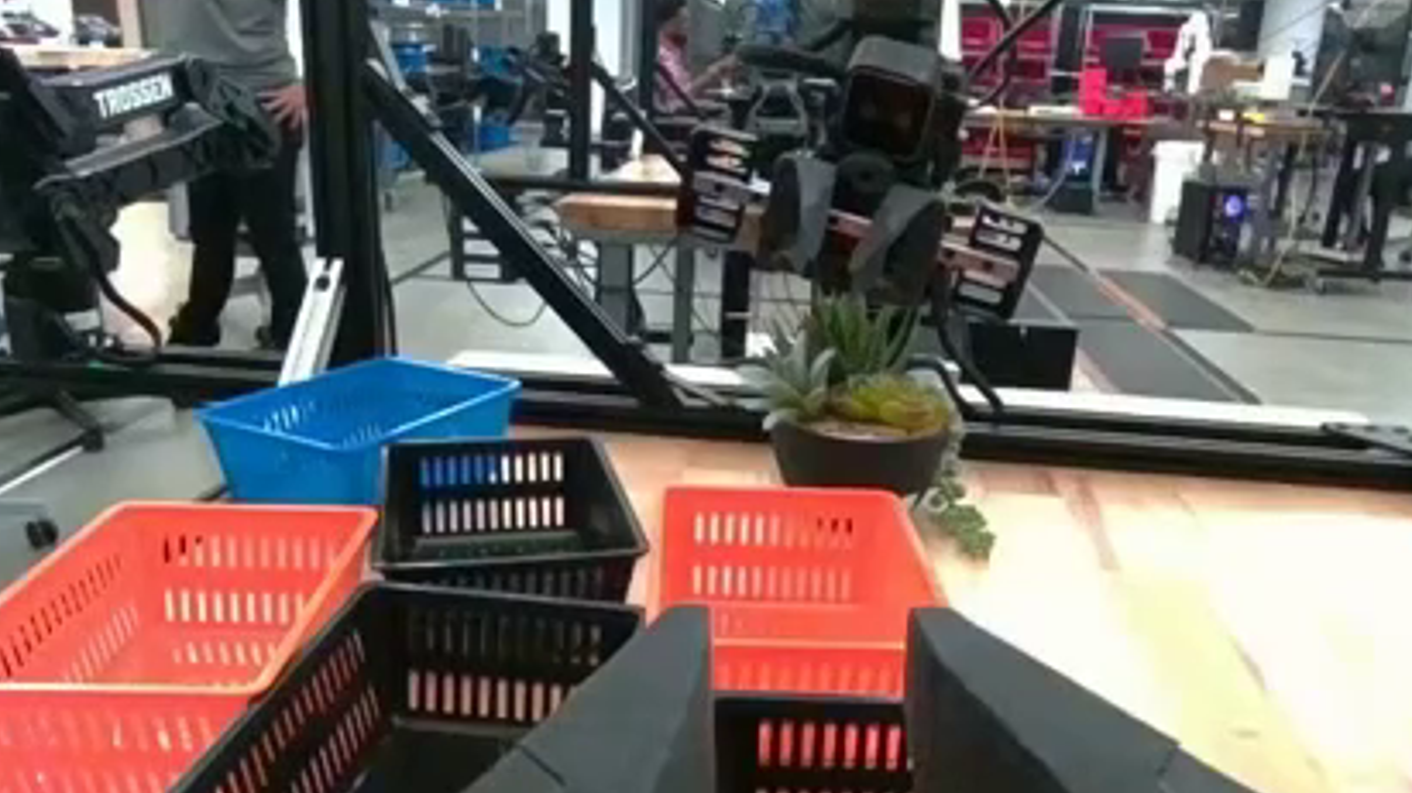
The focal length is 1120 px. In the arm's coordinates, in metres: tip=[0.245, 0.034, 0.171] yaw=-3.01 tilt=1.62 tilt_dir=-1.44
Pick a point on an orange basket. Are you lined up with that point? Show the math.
Orange basket: pixel (798, 568)
Where the gripper would land if lowered vertically: below the image
Gap right in the image ~ 0.035 m
Gap up in the image ~ 0.392 m
Image right, in the arm's axes = (cos(yaw), sin(yaw)) = (cos(-3.01), sin(-3.01)) = (-0.991, -0.131)
Image up, in the arm's axes = (-sin(yaw), cos(yaw)) = (0.131, -0.991)
Move = gap right * image right + gap up * image up = 0.035 * (-0.991, -0.131) + 0.392 * (0.131, -0.991) = (0.017, -0.393) m
Target = tip + move = (0.245, 0.034) + (0.017, -0.393) = (0.262, -0.359) m
Distance to move = sqrt(0.017**2 + (-0.393)**2) = 0.393 m
Lined up (within 0.02 m)? 0.393 >= 0.02, so no
